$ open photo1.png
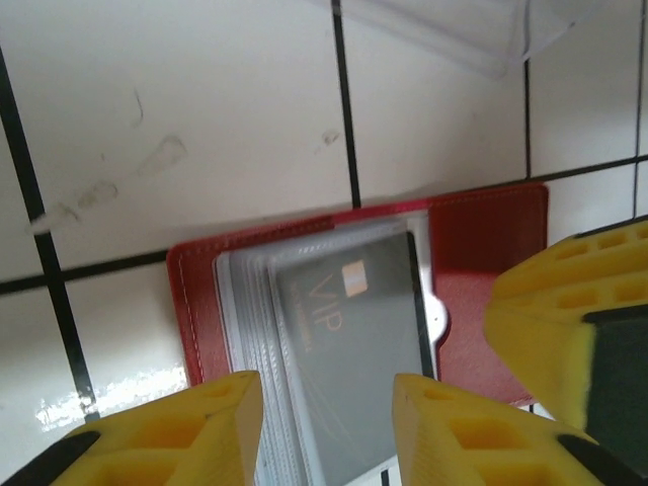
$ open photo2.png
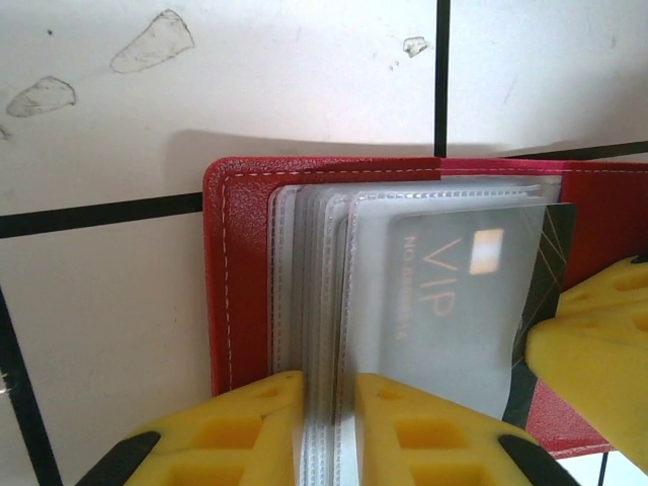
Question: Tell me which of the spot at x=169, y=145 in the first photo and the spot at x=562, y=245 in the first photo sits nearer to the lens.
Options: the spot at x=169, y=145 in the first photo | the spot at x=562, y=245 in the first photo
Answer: the spot at x=169, y=145 in the first photo

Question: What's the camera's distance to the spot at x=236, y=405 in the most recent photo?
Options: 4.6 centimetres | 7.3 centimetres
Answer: 7.3 centimetres

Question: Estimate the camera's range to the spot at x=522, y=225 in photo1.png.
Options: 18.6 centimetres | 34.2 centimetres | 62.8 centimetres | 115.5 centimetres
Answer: 18.6 centimetres

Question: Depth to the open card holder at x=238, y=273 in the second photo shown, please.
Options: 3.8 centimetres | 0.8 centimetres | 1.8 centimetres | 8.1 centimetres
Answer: 8.1 centimetres

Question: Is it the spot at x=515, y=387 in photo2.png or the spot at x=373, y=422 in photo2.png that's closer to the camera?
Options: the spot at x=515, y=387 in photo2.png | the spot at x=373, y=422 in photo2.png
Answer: the spot at x=373, y=422 in photo2.png

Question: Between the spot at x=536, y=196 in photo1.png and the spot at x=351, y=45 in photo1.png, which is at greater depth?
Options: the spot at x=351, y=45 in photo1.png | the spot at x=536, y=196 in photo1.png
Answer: the spot at x=536, y=196 in photo1.png

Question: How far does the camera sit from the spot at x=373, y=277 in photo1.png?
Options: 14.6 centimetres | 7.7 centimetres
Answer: 14.6 centimetres

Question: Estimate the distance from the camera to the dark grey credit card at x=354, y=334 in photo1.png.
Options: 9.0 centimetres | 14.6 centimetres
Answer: 14.6 centimetres

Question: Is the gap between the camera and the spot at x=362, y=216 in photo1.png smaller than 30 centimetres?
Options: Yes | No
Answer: Yes

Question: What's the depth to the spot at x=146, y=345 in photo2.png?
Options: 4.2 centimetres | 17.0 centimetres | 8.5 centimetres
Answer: 8.5 centimetres

